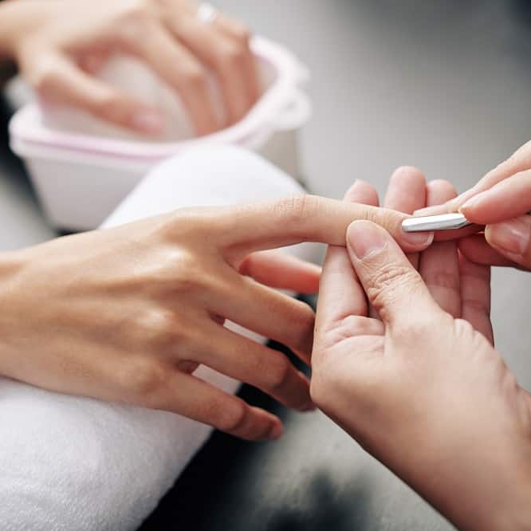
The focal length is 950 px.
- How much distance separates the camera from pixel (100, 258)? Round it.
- approx. 39 cm
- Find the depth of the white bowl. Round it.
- approx. 47 cm
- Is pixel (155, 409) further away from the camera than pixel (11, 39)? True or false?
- false
